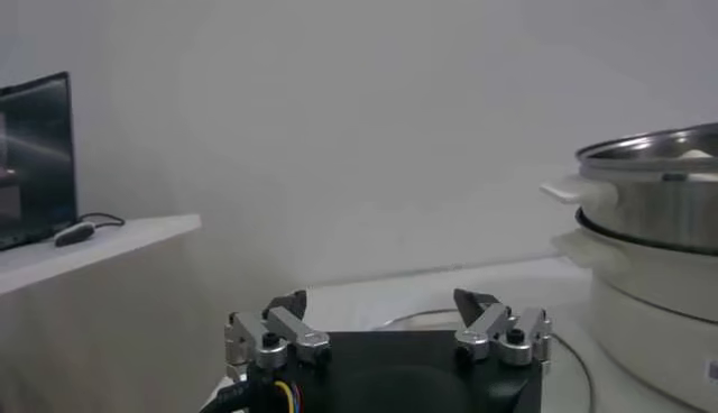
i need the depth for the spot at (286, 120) ~69.1 cm
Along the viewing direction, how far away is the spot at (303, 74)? ~67.0 cm
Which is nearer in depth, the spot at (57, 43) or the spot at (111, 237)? the spot at (111, 237)
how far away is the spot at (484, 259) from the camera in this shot ~71.0 cm
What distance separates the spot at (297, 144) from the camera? ~69.9 cm
